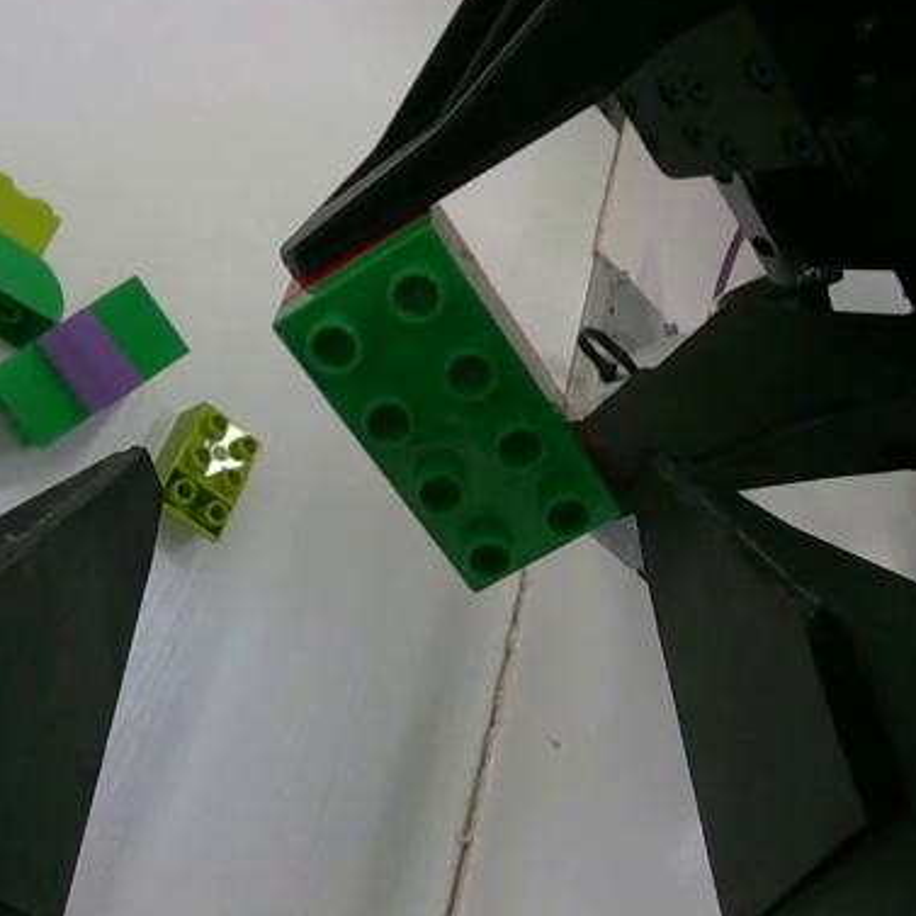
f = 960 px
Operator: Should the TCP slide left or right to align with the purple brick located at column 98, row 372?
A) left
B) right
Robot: A
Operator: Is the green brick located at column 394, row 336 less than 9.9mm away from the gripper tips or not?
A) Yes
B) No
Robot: B
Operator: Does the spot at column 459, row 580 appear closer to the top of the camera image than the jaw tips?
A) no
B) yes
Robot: A
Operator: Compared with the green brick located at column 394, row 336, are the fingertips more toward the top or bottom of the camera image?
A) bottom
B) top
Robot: A
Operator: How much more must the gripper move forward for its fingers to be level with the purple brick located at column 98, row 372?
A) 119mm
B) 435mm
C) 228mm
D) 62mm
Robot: A
